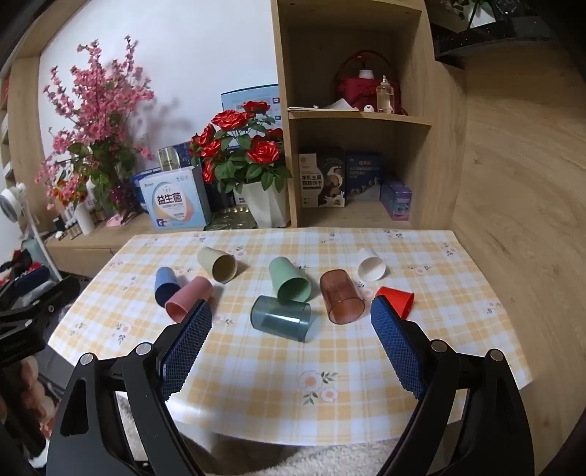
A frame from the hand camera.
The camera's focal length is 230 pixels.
Question: Measure the brown tumbler at (x=344, y=306) for me, longest side. (Unit: mm) Digits only.
Answer: 107

Question: the depth at the beige cup at (x=220, y=265)? (Unit: mm) Digits only.
Answer: 529

Question: Range to the rose pot at (x=269, y=207)? (Unit: mm) Digits only.
Answer: 700

